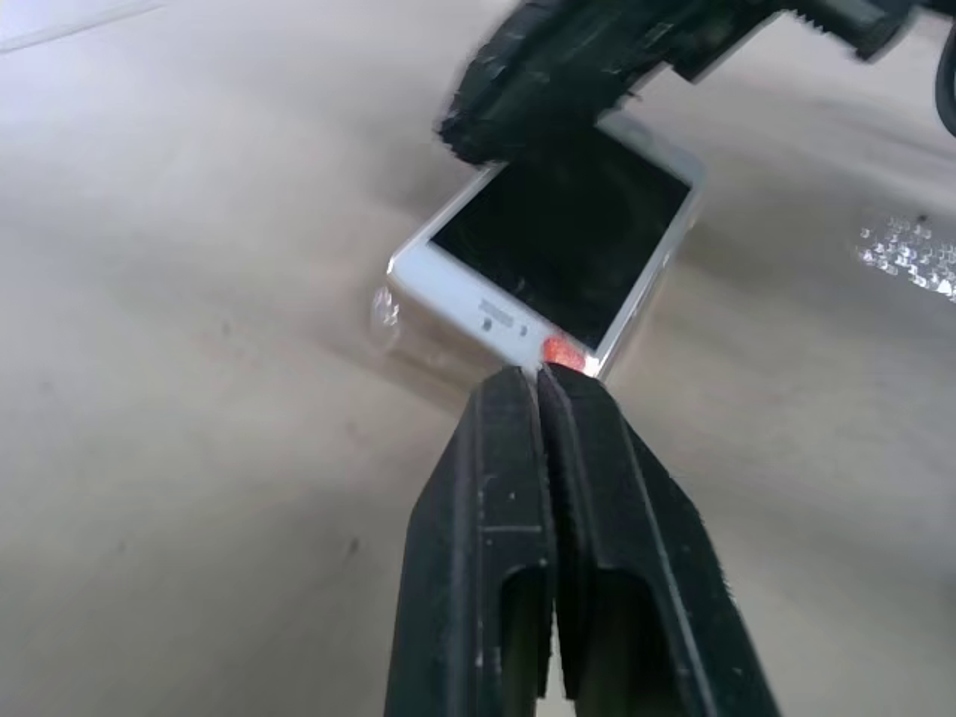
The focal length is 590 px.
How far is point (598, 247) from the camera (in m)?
0.160
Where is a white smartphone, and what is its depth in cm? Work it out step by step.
Position in the image: (545, 254)
Edge pixels: (474, 180), (649, 290)
Apparent size = sqrt((649 - 474)^2 + (290 - 180)^2) = 207 px
Real size: about 5.6 cm
Distance = focal length * real size / apparent size = 590 * 5.6 / 207 = 16.0 cm
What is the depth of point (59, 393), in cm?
11.4
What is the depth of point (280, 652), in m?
0.091
